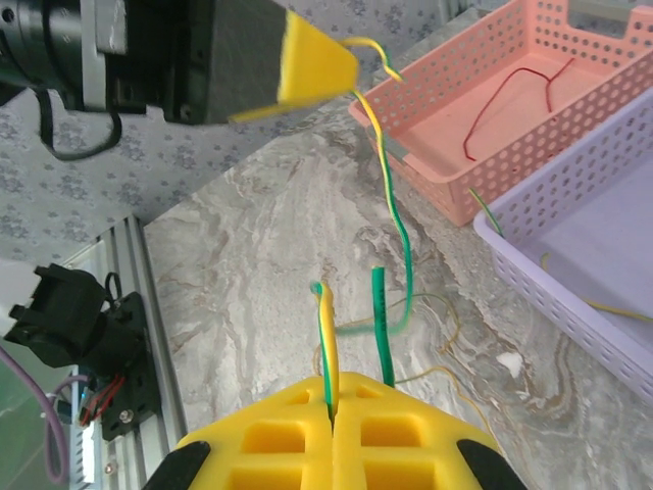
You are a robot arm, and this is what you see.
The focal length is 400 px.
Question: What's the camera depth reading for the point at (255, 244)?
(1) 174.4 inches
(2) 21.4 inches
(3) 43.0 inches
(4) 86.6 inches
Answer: (2) 21.4 inches

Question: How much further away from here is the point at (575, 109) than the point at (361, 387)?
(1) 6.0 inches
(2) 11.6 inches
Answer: (2) 11.6 inches

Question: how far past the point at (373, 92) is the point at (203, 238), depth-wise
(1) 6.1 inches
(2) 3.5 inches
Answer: (2) 3.5 inches

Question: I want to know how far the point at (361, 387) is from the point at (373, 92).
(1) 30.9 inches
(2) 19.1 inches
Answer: (2) 19.1 inches

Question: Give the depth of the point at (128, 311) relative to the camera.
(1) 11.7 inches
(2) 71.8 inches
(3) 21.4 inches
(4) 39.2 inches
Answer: (3) 21.4 inches

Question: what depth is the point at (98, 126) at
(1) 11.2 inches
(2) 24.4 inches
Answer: (2) 24.4 inches

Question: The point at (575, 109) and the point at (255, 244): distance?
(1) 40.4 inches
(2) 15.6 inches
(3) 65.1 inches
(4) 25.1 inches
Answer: (2) 15.6 inches

